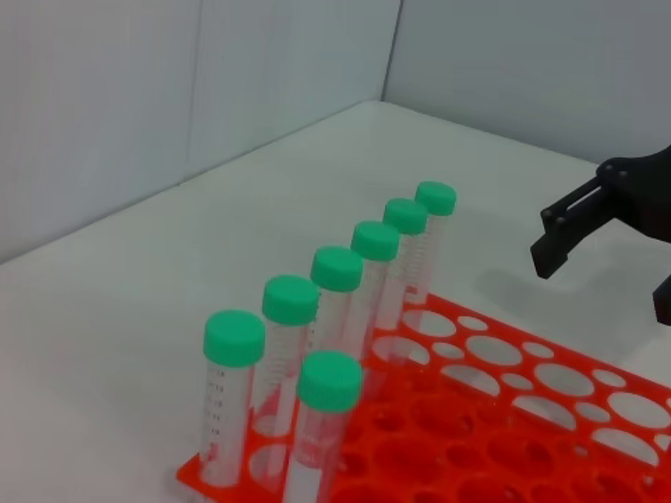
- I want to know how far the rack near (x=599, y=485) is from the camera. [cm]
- Estimated at 35.4 centimeters.
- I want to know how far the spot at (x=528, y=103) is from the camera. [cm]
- The spot at (x=528, y=103) sits about 95.6 centimeters away.
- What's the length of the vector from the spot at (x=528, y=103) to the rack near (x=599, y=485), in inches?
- roughly 26.1 inches
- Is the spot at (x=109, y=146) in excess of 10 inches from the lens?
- yes
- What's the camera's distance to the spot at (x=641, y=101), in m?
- It's about 0.904 meters away.
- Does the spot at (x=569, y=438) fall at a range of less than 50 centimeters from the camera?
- yes
